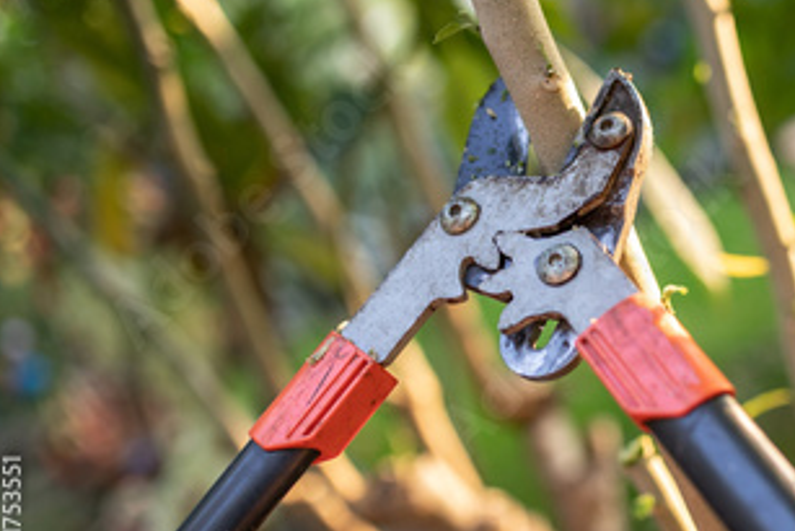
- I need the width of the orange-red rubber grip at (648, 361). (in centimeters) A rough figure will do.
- 4 centimeters.
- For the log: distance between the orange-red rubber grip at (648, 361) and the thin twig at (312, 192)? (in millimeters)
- 676 millimeters.
